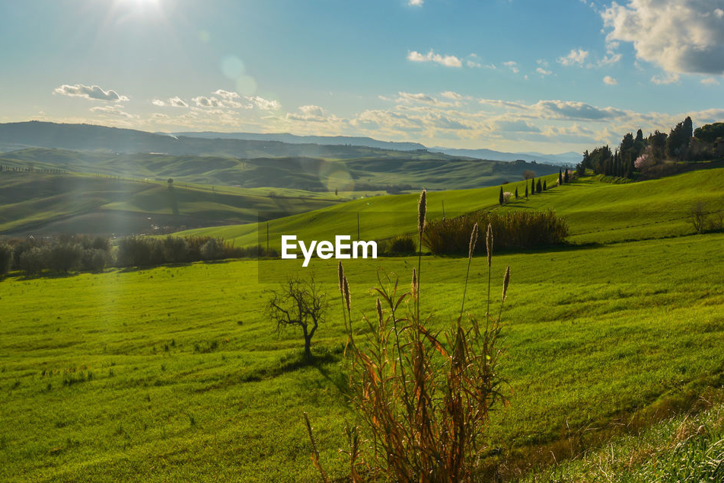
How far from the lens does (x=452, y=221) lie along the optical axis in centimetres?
6769

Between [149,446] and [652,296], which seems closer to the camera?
[149,446]

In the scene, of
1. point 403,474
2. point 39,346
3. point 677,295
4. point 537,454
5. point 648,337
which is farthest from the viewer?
point 39,346

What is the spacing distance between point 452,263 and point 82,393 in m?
41.3

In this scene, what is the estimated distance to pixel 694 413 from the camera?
37.8 feet

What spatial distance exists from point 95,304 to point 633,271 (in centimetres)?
4996

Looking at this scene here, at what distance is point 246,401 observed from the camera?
19.6 meters

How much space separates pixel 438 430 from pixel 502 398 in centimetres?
82

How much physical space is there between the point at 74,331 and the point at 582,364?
3630 cm

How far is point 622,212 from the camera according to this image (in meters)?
71.9

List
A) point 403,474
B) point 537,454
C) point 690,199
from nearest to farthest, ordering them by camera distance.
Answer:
point 403,474
point 537,454
point 690,199

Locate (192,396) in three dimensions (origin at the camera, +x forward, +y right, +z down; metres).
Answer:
(21.04, -7.37, 6.84)

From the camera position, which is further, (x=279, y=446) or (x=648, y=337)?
(x=648, y=337)

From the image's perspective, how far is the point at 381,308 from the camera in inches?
199

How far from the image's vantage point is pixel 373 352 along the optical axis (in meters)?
5.10

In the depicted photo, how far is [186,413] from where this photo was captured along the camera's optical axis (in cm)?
1928

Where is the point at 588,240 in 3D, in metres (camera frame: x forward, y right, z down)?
(58.38, 29.88, -0.10)

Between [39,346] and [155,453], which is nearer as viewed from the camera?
[155,453]

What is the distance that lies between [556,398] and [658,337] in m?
7.01

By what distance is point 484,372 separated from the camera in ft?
17.8

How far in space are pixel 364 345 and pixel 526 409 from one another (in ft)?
37.3

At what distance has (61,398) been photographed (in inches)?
892

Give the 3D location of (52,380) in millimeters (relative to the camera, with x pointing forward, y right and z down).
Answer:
(25092, -15666, 7126)
